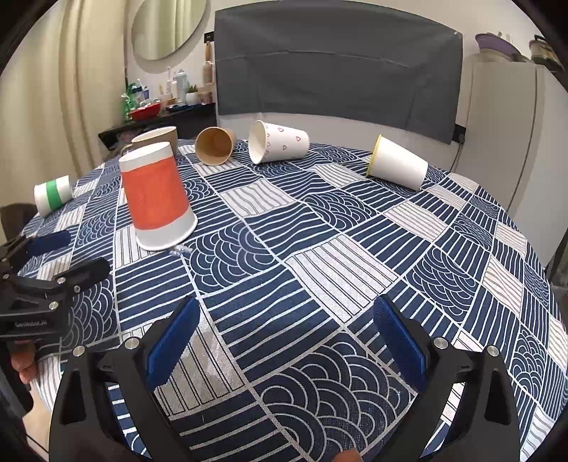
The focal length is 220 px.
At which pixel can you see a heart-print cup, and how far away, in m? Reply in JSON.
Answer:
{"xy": [279, 142], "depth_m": 0.322}

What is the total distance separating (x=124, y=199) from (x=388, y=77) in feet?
3.266

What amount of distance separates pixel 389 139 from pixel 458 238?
79.5 centimetres

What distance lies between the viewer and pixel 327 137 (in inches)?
35.68

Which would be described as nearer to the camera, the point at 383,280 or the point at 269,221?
the point at 383,280

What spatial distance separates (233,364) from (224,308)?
0.142ft

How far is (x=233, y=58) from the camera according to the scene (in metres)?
0.759

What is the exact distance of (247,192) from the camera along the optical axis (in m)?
0.276

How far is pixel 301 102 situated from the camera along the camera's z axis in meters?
0.831

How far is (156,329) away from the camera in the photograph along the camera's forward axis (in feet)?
0.234

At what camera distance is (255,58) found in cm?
74.1

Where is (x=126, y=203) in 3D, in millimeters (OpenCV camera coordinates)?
(-236, -49, 266)

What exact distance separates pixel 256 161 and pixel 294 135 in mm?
77

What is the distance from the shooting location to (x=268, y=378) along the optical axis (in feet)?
0.357

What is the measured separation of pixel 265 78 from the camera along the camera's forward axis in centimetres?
79.4

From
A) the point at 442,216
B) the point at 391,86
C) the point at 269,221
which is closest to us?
the point at 269,221

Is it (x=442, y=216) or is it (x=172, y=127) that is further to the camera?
(x=172, y=127)

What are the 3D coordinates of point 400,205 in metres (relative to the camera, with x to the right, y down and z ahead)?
(0.160, -0.043, 0.266)
